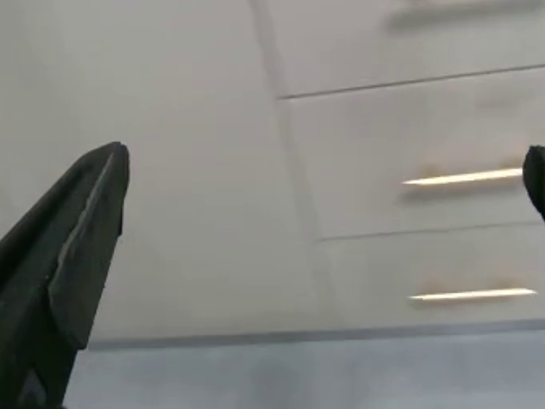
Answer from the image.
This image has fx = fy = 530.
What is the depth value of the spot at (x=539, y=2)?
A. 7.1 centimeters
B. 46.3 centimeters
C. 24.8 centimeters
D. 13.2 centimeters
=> B. 46.3 centimeters
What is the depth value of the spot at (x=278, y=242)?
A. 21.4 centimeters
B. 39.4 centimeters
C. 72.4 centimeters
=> C. 72.4 centimeters
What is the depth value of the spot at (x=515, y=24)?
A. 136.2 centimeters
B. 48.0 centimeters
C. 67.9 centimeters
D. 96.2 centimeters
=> B. 48.0 centimeters
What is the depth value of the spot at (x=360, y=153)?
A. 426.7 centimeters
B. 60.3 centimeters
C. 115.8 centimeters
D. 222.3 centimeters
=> B. 60.3 centimeters
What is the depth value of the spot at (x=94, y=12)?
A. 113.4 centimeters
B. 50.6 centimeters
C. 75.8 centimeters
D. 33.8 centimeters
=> B. 50.6 centimeters
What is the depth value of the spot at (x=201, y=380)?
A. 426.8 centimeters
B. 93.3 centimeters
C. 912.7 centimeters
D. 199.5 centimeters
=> B. 93.3 centimeters
